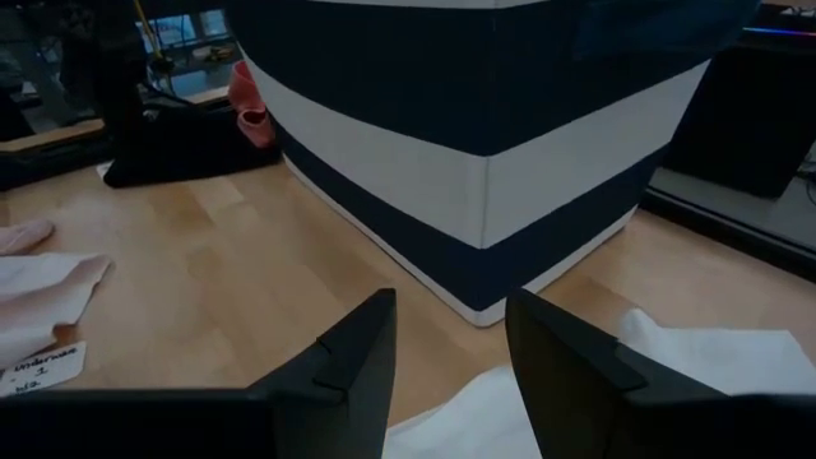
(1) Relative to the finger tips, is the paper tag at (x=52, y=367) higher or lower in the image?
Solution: lower
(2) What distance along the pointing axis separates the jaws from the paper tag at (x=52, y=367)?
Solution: approximately 14.5cm
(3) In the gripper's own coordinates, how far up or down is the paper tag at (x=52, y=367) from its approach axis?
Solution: 13.9cm down
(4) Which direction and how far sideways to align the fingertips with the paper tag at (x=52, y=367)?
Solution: 27.1cm to the left
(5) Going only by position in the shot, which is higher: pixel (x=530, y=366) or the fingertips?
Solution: the fingertips
